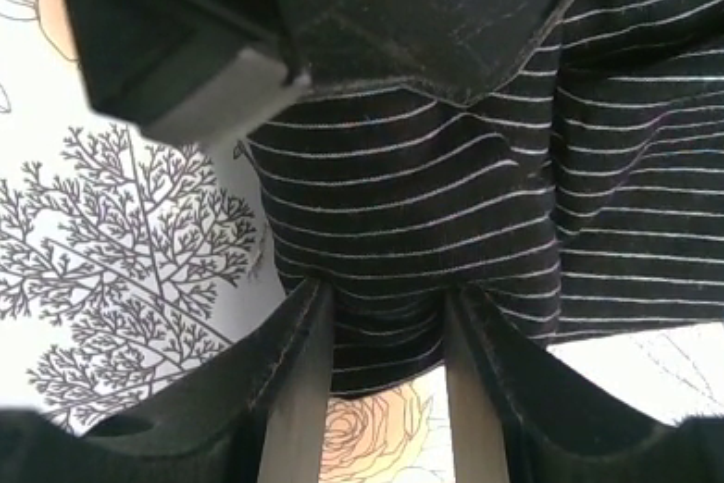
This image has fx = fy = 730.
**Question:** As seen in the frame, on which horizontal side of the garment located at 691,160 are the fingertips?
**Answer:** Left

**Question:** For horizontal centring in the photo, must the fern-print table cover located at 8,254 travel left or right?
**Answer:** Right

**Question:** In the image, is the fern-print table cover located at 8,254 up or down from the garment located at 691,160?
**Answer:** Down

